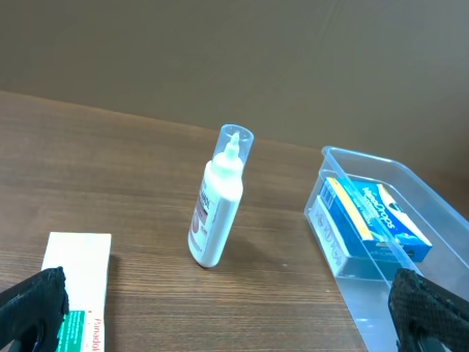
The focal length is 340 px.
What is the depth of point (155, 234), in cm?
35.3
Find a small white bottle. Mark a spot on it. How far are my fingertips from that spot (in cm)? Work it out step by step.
Where the fingertips would meet: at (227, 285), depth ~ 9.5 cm
Small white bottle: at (222, 187), depth ~ 28.8 cm
Ahead = object depth - fingertip depth = 28.8 - 9.5 = 19.3 cm
Right of the fingertips ~ -0.7 cm
Down from the fingertips ~ -1.5 cm
Distance = sqrt(ahead**2 + right**2 + down**2) = sqrt(19.3**2 + (-0.7)**2 + (-1.5)**2) = 19.4 cm
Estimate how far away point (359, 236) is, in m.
0.330
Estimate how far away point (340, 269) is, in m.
0.358
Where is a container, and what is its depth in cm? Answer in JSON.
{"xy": [465, 264], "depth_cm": 34.8}
